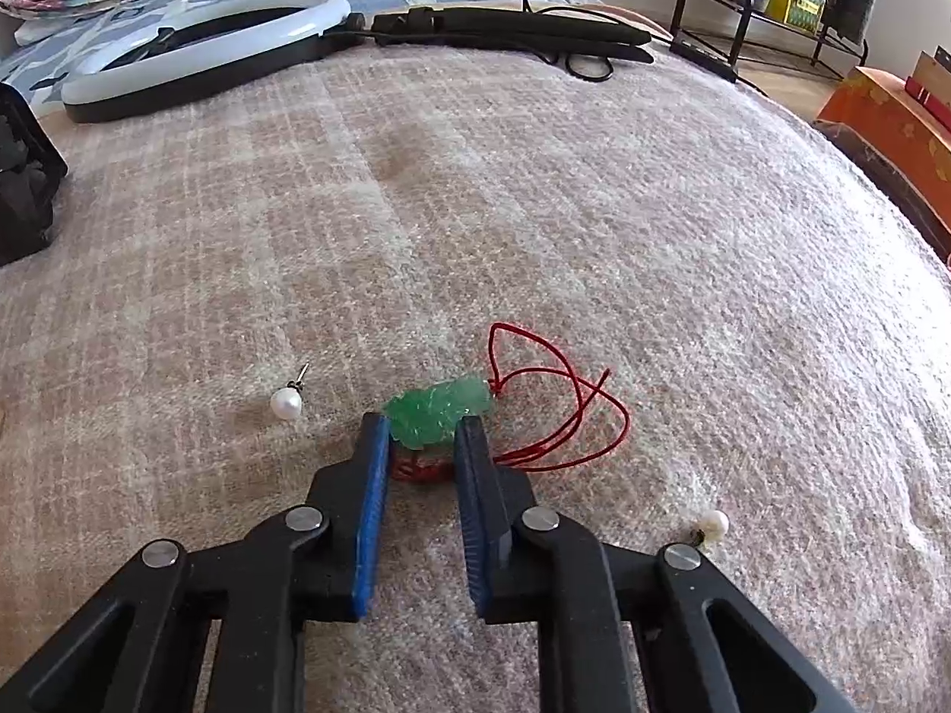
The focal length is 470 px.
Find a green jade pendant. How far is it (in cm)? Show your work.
Position in the image: (422, 416)
Edges: (433, 386), (447, 443)
Span in pixels = sqrt((447 - 433)^2 + (443 - 386)^2) = 59 px
Real span ≈ 1.5 cm
Distance from the camera = focal length * real span / span in pixels = 470 * 1.5 / 59 = 11.9 cm
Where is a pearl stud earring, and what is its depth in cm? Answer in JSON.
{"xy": [286, 402], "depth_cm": 12.4}
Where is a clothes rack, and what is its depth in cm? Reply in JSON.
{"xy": [743, 1], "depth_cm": 106.4}
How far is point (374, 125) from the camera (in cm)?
22.0
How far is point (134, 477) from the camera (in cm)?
10.8
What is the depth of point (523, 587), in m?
0.063
